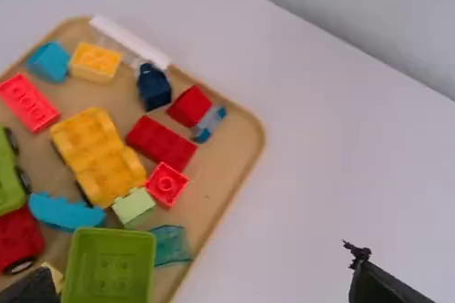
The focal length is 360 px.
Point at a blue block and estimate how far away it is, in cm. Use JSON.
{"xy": [49, 61], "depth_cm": 36.1}
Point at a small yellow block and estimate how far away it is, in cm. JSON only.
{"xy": [94, 63], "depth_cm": 37.2}
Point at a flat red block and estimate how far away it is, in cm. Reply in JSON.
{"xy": [162, 141], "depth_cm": 34.8}
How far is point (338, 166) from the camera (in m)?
0.392
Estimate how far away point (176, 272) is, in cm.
31.8
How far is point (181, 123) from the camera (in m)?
0.377
